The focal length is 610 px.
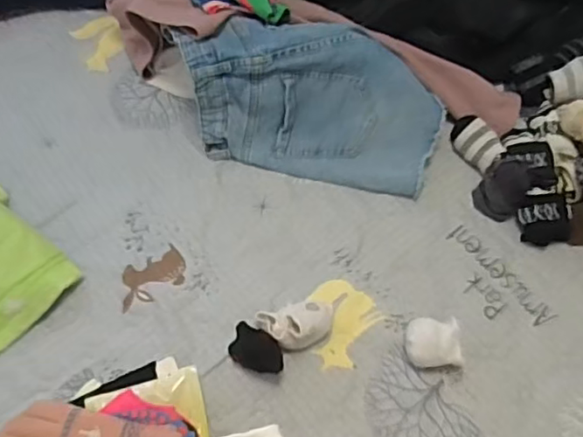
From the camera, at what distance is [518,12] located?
3.116ft

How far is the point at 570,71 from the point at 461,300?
0.37 meters

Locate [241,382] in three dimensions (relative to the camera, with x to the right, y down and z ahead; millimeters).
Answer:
(-62, 205, 762)

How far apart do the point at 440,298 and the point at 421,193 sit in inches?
6.21

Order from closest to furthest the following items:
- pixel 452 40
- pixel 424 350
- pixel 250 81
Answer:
pixel 424 350 → pixel 250 81 → pixel 452 40

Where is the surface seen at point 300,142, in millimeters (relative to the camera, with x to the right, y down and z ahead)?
(13, -111, 884)

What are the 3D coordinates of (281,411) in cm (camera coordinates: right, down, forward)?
(-1.3, 23.6, 74.9)

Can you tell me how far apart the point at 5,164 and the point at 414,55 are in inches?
24.83

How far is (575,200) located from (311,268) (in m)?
0.38

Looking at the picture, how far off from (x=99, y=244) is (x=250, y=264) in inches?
8.47

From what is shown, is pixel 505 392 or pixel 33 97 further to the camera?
pixel 33 97

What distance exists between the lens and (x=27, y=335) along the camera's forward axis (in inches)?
31.42

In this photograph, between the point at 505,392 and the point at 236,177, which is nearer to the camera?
the point at 505,392

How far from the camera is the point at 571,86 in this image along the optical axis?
86.5 cm

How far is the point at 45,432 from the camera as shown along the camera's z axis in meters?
0.63

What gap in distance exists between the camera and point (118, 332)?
793 mm

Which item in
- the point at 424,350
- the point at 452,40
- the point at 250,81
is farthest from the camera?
the point at 452,40

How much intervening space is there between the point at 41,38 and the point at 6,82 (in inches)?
3.98

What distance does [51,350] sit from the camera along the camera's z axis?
0.79 meters

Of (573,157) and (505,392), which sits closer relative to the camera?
(505,392)

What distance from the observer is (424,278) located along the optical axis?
818mm

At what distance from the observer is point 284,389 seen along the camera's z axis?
0.76 m

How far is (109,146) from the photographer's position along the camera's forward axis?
0.91m
